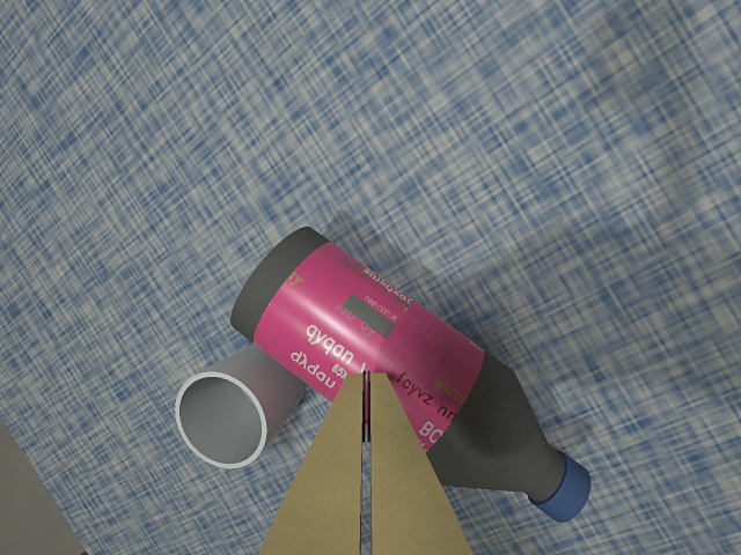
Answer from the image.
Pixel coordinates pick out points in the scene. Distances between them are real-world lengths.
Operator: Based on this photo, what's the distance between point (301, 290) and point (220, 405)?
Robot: 11.9 cm.
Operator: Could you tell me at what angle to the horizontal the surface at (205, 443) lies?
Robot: 90°.
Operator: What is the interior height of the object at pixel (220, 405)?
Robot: 5.4 cm.
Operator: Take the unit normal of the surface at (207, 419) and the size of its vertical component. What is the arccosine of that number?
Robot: 89°.
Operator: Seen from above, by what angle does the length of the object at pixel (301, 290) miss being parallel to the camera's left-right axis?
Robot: 33°.
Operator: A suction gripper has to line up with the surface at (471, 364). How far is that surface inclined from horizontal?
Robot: 63°.
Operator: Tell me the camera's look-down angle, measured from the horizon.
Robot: 73°.
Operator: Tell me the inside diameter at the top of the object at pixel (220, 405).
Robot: 5.0 cm.
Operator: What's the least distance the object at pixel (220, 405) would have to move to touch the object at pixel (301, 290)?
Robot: 1.3 cm.
